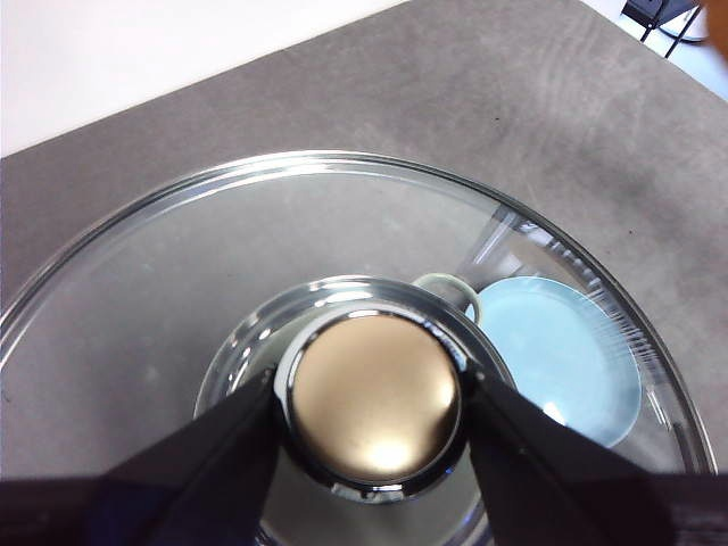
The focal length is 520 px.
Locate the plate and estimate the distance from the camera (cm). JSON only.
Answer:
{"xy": [569, 353], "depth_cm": 56.8}

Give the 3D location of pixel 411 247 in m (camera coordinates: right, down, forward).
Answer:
(0.047, -0.032, 0.632)

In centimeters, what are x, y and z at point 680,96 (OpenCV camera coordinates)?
(50.3, -29.0, 84.7)

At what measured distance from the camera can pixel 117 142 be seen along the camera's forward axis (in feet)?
2.161

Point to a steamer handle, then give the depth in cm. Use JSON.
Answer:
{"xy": [377, 393], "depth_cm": 10.7}

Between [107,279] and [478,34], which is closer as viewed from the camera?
[107,279]

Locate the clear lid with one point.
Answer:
(149, 262)

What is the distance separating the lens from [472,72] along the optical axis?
82.1cm

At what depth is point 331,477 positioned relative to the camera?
0.329ft

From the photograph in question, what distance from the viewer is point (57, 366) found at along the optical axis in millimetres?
500

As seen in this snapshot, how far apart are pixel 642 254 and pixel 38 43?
29.51 inches

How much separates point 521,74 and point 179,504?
0.876 metres

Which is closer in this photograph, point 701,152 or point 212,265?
point 212,265

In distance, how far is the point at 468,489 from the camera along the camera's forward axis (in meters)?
0.131

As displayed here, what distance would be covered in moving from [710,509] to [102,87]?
2.452 feet

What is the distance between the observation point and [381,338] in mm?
112

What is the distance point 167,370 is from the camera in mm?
509

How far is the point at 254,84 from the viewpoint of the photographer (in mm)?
748

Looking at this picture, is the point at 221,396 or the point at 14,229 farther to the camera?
the point at 14,229

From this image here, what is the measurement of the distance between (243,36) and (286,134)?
0.167 m
